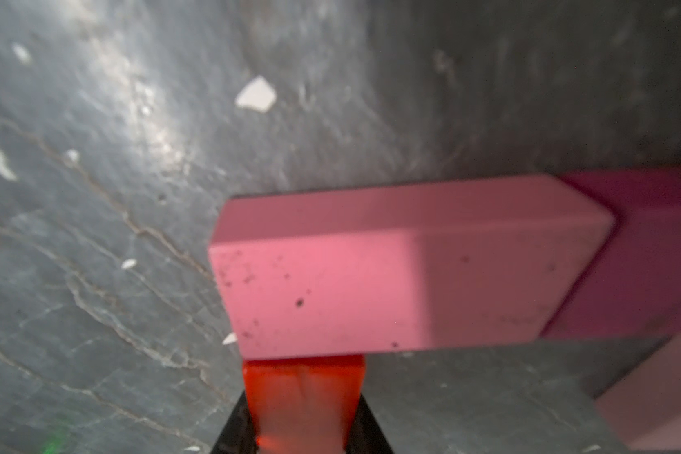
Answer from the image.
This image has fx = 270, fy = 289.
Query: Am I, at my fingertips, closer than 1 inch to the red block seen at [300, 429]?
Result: Yes.
